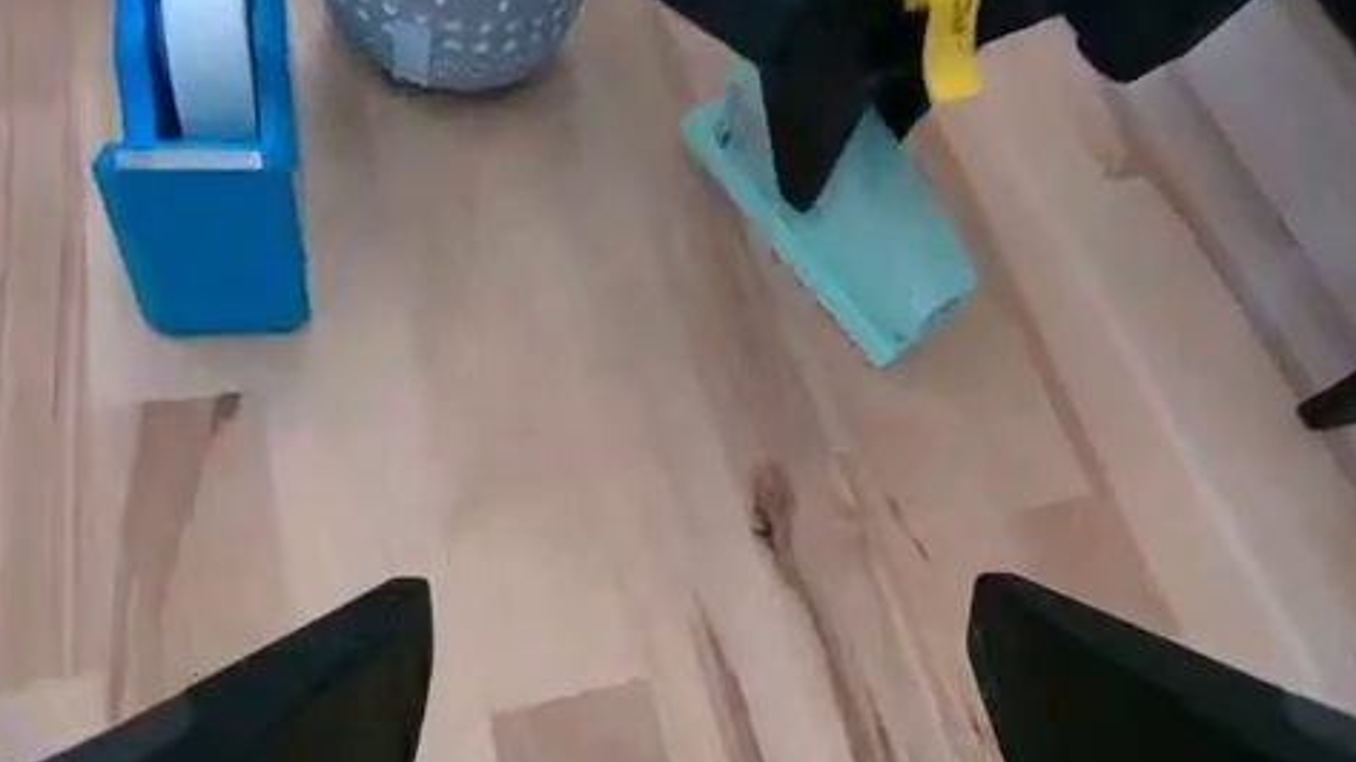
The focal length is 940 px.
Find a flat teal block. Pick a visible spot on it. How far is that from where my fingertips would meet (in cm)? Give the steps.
Where the fingertips would meet: at (724, 620), depth ~ 10.9 cm
Flat teal block: at (829, 199), depth ~ 32.4 cm
Ahead = object depth - fingertip depth = 32.4 - 10.9 = 21.5 cm
Right of the fingertips ~ 5.8 cm
Down from the fingertips ~ -11.0 cm
Distance = sqrt(ahead**2 + right**2 + down**2) = sqrt(21.5**2 + 5.8**2 + (-11.0)**2) = 24.8 cm
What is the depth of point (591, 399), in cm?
29.1
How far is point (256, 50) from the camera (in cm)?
25.5
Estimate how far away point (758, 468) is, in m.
0.294
